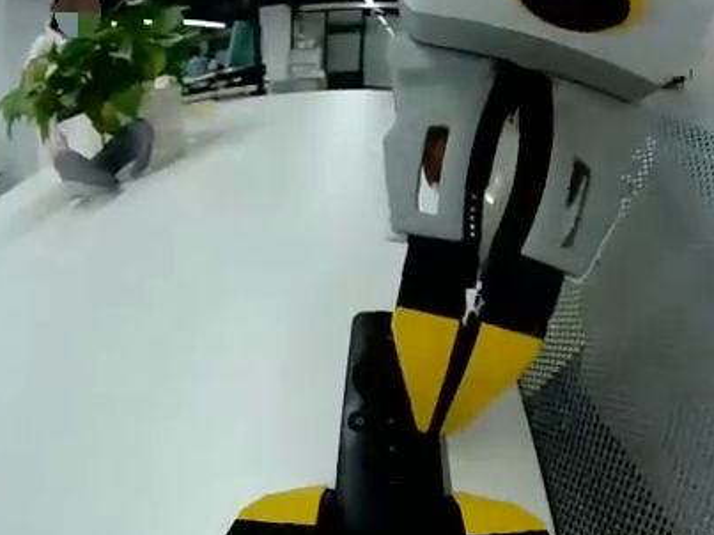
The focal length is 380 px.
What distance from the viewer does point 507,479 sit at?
12.1 cm

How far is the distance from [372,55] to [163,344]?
5704 mm

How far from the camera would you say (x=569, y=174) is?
3.79 inches

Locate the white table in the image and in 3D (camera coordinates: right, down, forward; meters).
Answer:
(110, 364), at (-0.146, 0.051, 0.180)

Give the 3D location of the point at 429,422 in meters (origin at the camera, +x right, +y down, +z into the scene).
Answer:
(0.025, 0.054, 0.122)

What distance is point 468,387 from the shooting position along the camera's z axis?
0.113m

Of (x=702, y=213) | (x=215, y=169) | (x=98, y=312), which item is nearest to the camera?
(x=702, y=213)

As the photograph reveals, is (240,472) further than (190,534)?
Yes

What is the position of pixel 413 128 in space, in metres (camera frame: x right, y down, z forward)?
(0.016, -0.041, 0.105)

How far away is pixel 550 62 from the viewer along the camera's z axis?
0.269 ft

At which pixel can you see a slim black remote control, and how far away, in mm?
(380, 434), 124 mm

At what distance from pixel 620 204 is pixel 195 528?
0.187 metres

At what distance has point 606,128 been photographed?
0.090m

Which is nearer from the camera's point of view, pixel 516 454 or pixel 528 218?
pixel 528 218

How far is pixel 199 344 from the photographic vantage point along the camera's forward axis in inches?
7.63

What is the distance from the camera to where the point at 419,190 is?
0.362 feet

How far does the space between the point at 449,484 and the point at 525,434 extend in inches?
1.75

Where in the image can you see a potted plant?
(108,59)

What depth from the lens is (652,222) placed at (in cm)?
15.6

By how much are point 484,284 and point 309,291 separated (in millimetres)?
142
